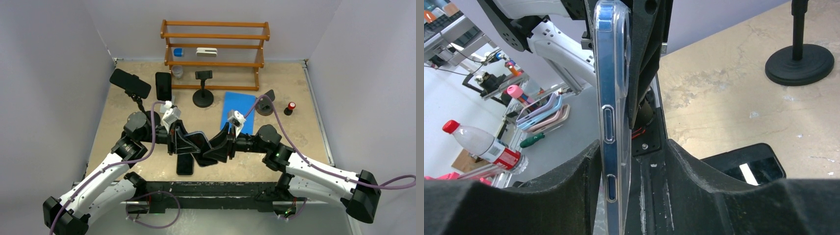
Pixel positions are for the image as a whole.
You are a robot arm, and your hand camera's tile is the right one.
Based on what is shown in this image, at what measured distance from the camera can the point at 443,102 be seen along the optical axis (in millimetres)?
2261

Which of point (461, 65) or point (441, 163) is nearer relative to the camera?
point (461, 65)

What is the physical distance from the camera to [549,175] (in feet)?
0.282

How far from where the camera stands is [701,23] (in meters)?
0.638

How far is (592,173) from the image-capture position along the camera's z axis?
0.362 ft

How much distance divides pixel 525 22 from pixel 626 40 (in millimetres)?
406

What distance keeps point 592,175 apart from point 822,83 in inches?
18.64

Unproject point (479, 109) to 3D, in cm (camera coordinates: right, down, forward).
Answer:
(-193.4, -14.5, 259.9)

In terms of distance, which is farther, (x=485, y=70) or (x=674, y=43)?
(x=485, y=70)

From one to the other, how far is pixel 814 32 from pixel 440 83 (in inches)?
123.14

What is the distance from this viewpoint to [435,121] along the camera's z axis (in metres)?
2.147

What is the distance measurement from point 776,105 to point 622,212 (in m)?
0.400

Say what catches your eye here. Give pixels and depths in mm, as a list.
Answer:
- phone [608,108]: 103 mm

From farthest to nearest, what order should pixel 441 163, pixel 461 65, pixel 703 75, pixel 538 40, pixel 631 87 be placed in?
1. pixel 441 163
2. pixel 461 65
3. pixel 703 75
4. pixel 538 40
5. pixel 631 87

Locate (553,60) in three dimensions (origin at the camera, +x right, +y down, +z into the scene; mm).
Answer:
(-179, -132, 462)

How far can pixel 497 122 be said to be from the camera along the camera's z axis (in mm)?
2784

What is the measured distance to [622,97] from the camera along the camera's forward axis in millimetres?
106

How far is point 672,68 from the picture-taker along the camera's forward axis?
629 mm
